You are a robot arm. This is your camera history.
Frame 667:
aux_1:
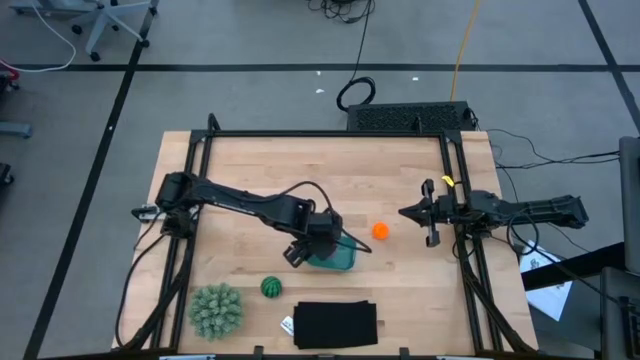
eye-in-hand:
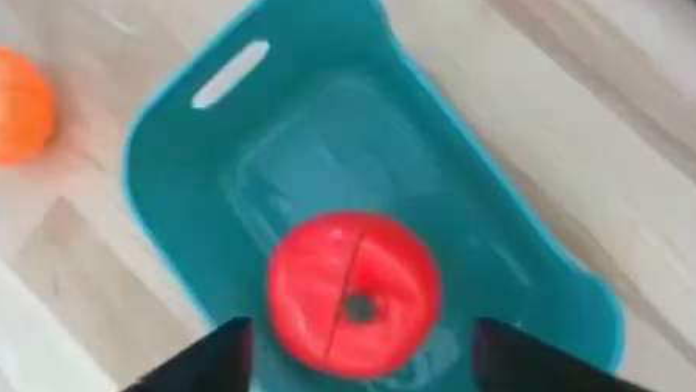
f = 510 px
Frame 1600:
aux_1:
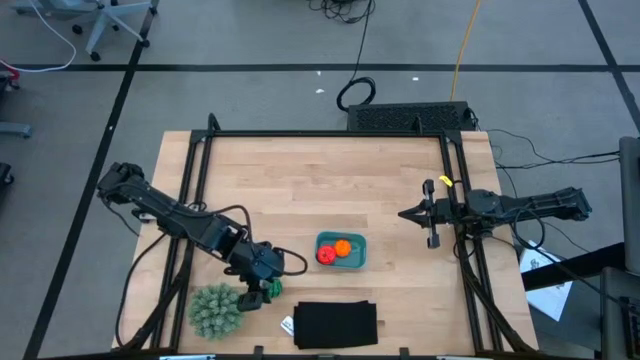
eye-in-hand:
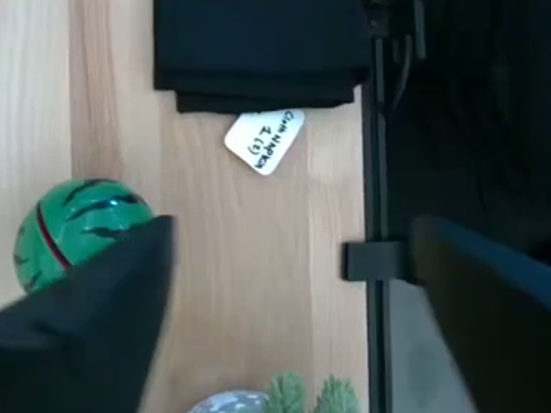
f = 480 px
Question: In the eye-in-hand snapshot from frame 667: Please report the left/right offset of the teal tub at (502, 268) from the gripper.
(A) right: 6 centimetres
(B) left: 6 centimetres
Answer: A

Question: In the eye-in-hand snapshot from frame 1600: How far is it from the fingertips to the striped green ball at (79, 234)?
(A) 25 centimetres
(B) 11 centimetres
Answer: B

